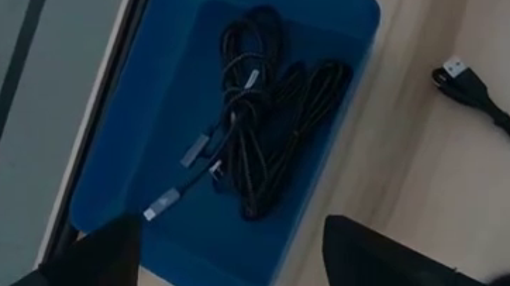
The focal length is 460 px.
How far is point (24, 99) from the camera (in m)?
1.674
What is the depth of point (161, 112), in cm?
45.1
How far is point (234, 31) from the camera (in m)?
0.407
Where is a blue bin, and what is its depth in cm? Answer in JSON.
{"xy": [166, 86], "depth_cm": 45.0}
